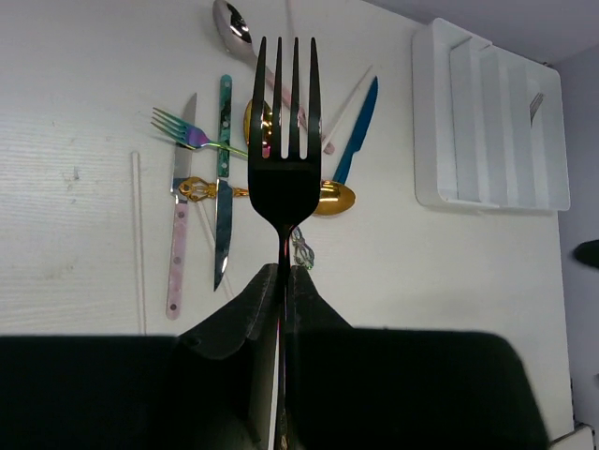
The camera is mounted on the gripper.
1. How far away from the viewer does the surface at <553, 329> sit? Reply in plain English.
Close to 67.0 cm.
2. From where this photo was taken, how far away is the surface at <320, 260>? Reply in plain English.
Maybe 44.8 cm.
3. Depth reading at the surface at <487, 87>? Reply in plain English.
Estimated at 62.2 cm.
4. Is the camera closer to the surface at <354, 154> than to the surface at <217, 69>? Write 1 for yes and 0 for no.
0
5. Please identify which of the surface at <111, 121> and the surface at <507, 261> is nearest the camera. Reply in plain English.
Pretty sure it's the surface at <111, 121>.
6. The surface at <111, 121> to the surface at <487, 87>, how far? Reply in plain English.
Around 59.1 cm.
